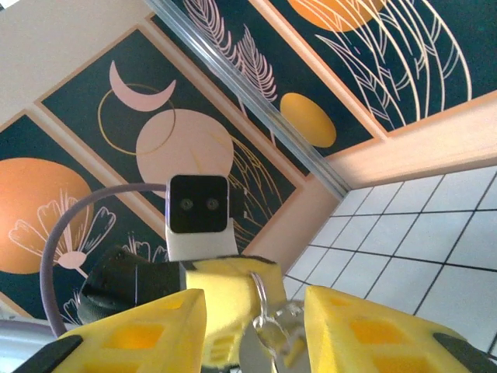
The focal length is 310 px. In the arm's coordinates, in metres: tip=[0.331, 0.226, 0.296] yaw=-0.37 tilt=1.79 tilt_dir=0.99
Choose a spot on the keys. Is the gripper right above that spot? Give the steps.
Keys: pixel (272, 336)
Where the gripper would land: below the image
Gap right in the image: about -0.022 m
Gap up in the image: about 0.042 m
Image right, in the arm's axes = (cos(yaw), sin(yaw)) = (cos(-0.37), sin(-0.37)) = (0.932, -0.362)
Image up, in the arm's axes = (-sin(yaw), cos(yaw)) = (0.362, 0.932)
Move = gap right * image right + gap up * image up = -0.022 * (0.932, -0.362) + 0.042 * (0.362, 0.932) = (-0.005, 0.047) m
Target = tip + move = (0.331, 0.226) + (-0.005, 0.047) = (0.326, 0.273) m
Length of the move = sqrt((-0.005)^2 + 0.047^2) = 0.047 m
Lined up (within 0.02 m)? 0.047 >= 0.02, so no
